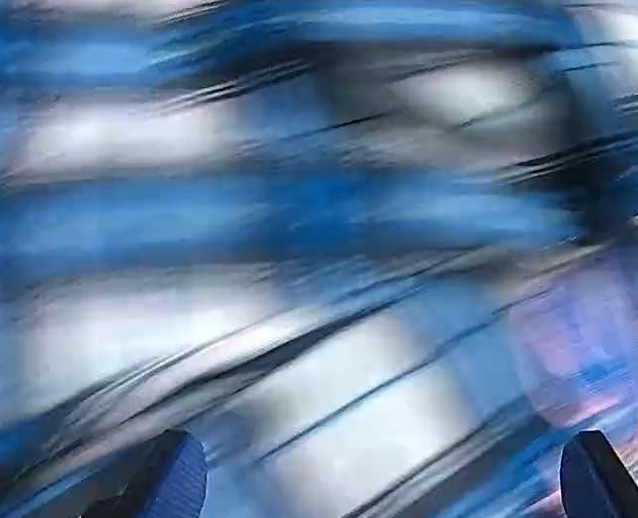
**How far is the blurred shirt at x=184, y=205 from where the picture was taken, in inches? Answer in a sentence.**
The depth of the blurred shirt at x=184, y=205 is 5.5 inches.

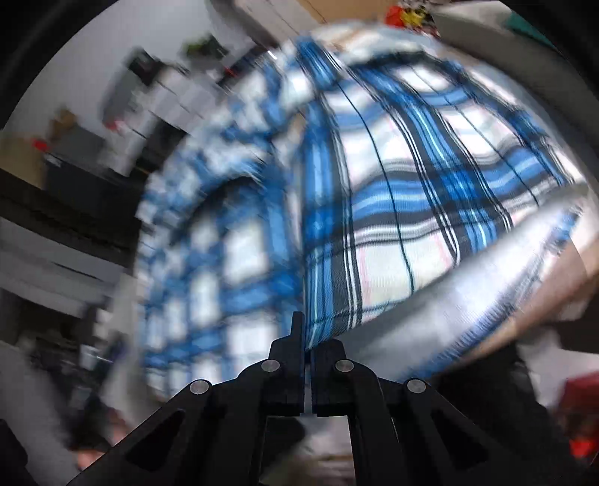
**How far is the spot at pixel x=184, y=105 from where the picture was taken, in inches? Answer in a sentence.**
The depth of the spot at pixel x=184, y=105 is 42.9 inches.

